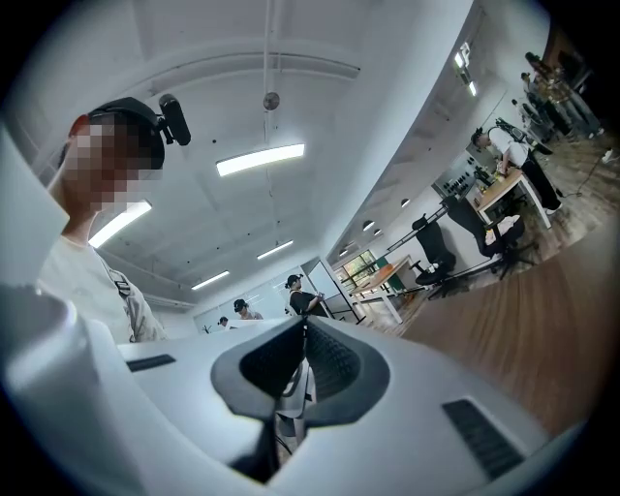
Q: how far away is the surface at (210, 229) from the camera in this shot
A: 3.26 meters
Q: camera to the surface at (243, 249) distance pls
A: 4.83 meters
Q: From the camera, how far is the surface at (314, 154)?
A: 3.00 meters
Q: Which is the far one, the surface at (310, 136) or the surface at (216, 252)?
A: The surface at (216, 252)
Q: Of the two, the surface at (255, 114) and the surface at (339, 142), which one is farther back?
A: The surface at (339, 142)
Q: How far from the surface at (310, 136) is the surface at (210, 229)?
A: 3.14 meters
